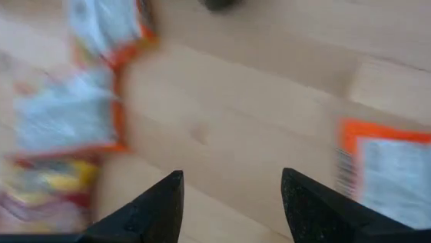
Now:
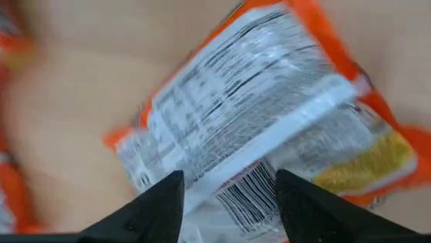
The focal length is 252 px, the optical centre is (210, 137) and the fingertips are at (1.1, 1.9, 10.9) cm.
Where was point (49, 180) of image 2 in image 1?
[147, 120]
